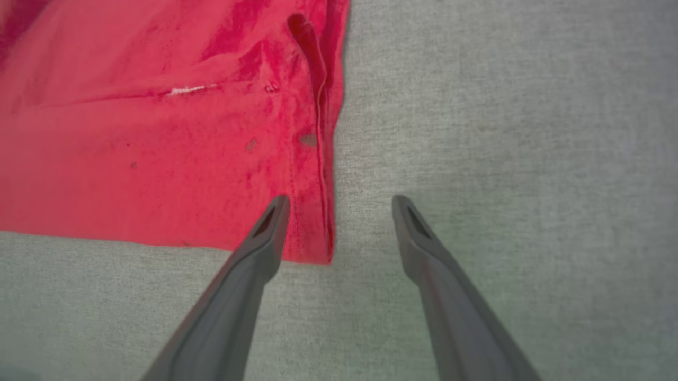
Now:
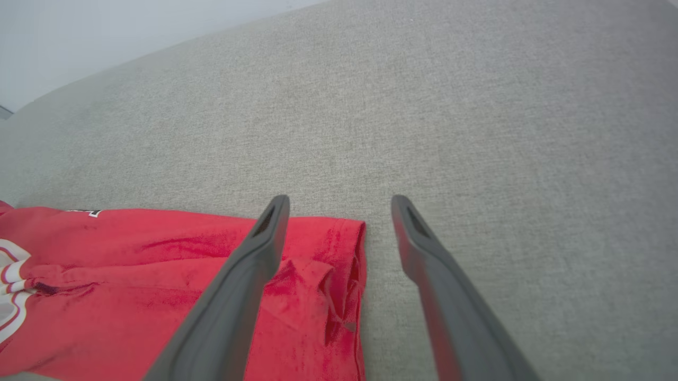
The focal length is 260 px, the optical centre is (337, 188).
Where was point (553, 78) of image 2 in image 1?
out of view
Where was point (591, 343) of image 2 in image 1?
[618, 337]
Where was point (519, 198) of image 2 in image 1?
[569, 138]
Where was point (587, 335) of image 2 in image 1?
[615, 327]
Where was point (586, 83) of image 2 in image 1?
out of view
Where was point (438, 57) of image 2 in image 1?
out of view
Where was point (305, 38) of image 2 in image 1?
out of view
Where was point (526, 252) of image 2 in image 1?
[563, 218]
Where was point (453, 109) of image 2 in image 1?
out of view
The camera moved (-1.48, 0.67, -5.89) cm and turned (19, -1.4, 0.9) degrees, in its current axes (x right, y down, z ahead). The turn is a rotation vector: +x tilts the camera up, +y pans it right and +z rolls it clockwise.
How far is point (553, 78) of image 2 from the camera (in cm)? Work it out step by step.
Same point in image 1: out of view, so can't triangulate
Depth by eye ~ 20.4 cm
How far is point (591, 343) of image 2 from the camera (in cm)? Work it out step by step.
Same point in image 1: (618, 337)
Lens distortion: too large to triangulate
Depth by eye ~ 13.3 cm
